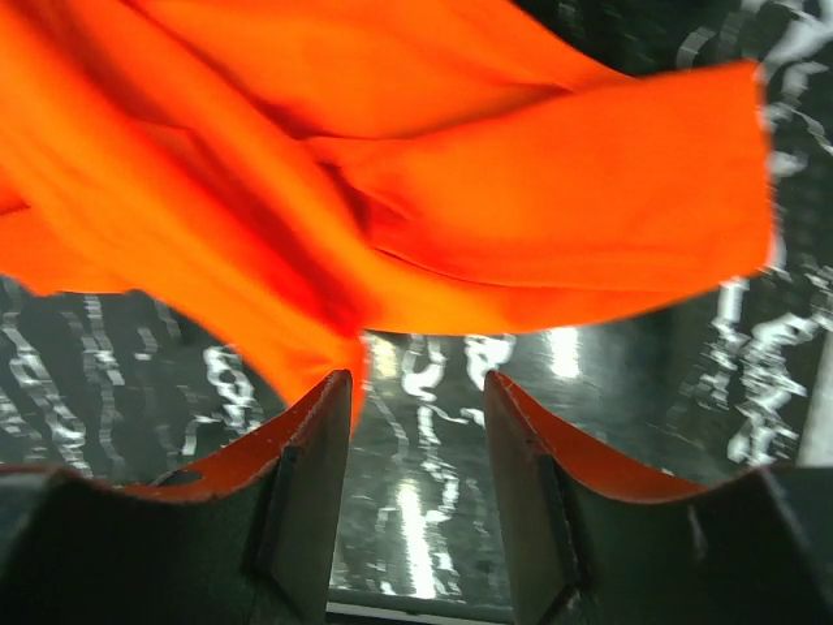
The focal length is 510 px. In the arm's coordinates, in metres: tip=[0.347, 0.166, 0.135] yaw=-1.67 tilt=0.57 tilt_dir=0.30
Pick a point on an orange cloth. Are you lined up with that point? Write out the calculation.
Orange cloth: pixel (307, 172)
Going straight down, the gripper lands at: (466, 291)
Gap right in the picture ≈ -0.073 m
Gap up in the picture ≈ 0.052 m
Picture right, in the arm's axes = (cos(yaw), sin(yaw)) = (cos(-1.67), sin(-1.67)) = (-0.099, -0.995)
Picture up, in the arm's axes = (-sin(yaw), cos(yaw)) = (0.995, -0.099)
Move = gap right × picture right + gap up × picture up = -0.073 × (-0.099, -0.995) + 0.052 × (0.995, -0.099) = (0.059, 0.067) m
Goal = tip + move = (0.347, 0.166) + (0.059, 0.067) = (0.406, 0.233) m
Length of the move = √(0.059² + 0.067²) = 0.089 m
Lined up (within 0.02 m)? 0.089 ≥ 0.02, so no
